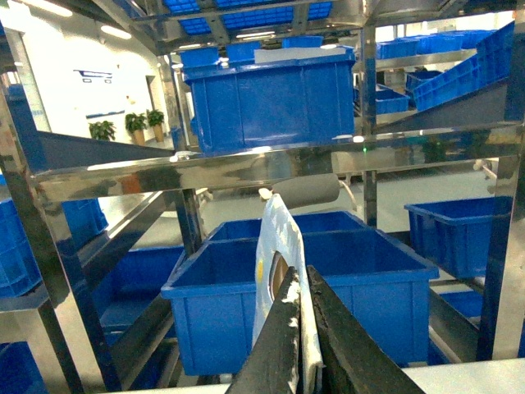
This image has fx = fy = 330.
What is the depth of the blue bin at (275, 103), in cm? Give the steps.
Real size ≈ 32.3 cm
Opposite edges: (195, 113), (351, 94)
Size in the image = √((351 − 195)² + (113 − 94)²) = 157 px
Distance = focal length × real size / size in the image = 330 × 32.3 / 157 = 67.9 cm
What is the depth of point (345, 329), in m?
0.072
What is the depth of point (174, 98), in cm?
104.8
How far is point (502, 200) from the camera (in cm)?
43.8
